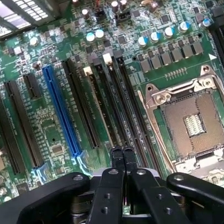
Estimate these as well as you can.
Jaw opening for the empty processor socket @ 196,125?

2 inches

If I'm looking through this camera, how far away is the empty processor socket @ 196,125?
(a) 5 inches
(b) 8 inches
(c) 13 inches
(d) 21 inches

(b) 8 inches

